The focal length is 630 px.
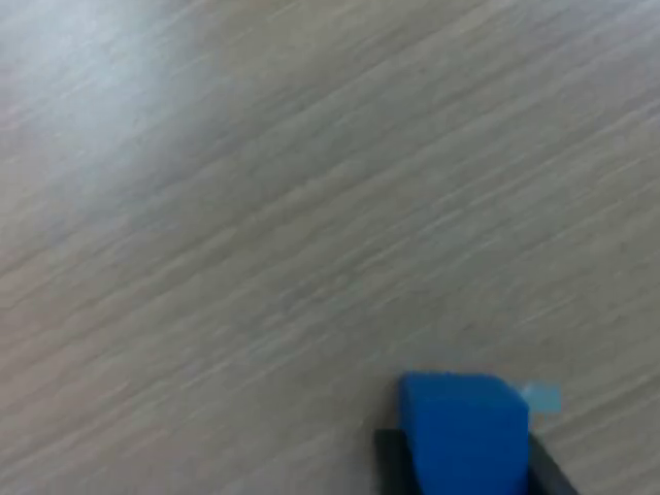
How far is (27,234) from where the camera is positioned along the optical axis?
0.551 ft

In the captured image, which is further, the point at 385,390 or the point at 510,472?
the point at 385,390

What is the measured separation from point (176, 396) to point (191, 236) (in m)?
0.043

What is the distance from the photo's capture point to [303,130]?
0.537 ft

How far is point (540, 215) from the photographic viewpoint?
0.536 feet

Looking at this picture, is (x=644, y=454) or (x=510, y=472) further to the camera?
(x=644, y=454)

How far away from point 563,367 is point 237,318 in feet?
0.284

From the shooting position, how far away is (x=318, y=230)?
0.166 m

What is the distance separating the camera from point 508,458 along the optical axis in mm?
139

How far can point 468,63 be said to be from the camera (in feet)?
0.528

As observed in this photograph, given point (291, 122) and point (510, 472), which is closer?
point (510, 472)

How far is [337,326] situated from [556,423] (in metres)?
0.063

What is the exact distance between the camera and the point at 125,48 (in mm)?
163

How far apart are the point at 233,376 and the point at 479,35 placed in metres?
0.109

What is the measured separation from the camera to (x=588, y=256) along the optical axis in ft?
0.537

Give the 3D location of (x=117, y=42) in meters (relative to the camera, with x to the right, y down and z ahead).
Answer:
(-0.054, -0.053, 0.163)

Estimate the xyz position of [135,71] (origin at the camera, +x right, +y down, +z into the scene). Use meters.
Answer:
(-0.050, -0.046, 0.164)

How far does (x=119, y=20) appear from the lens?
0.163 m

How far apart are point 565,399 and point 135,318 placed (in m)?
0.116

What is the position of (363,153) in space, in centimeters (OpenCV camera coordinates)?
(0.9, -2.5, 16.4)

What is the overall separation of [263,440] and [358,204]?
0.069m
